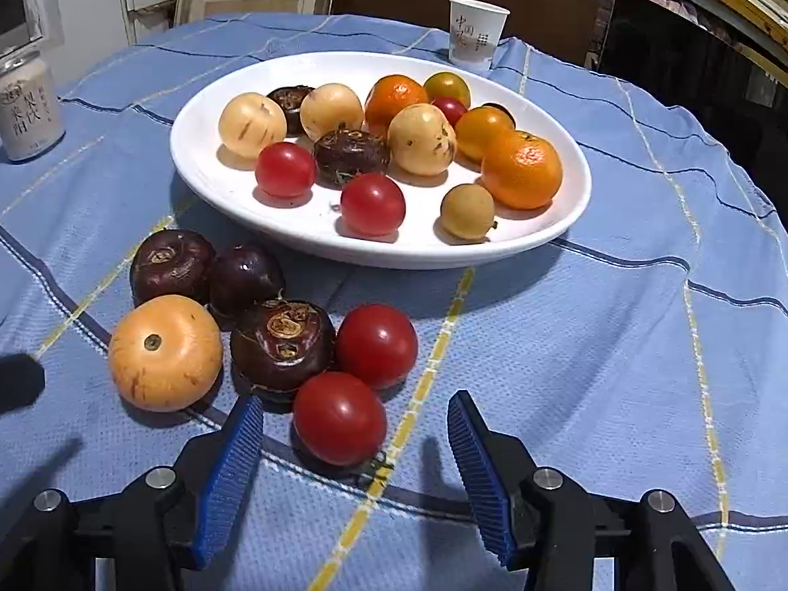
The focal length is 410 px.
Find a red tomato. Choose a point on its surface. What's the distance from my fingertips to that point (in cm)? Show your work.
Where the fingertips would meet: at (360, 409), depth ≈ 12.9 cm
Red tomato: at (338, 417), depth ≈ 11.7 cm
Forward = object depth - fingertip depth = 11.7 - 12.9 = -1.2 cm
Right of the fingertips ≈ -0.7 cm
Down from the fingertips ≈ -0.1 cm
Distance = sqrt(forward^2 + right^2 + down^2) = sqrt((-1.2)^2 + (-0.7)^2 + (-0.1)^2) = 1.4 cm
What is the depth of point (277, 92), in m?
0.251
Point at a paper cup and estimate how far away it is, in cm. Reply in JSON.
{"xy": [477, 23], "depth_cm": 37.1}
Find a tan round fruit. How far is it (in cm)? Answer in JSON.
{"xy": [164, 352], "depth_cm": 12.5}
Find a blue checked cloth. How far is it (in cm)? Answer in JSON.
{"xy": [660, 346], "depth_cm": 17.0}
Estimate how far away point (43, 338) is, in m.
0.152
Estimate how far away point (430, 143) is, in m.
0.205
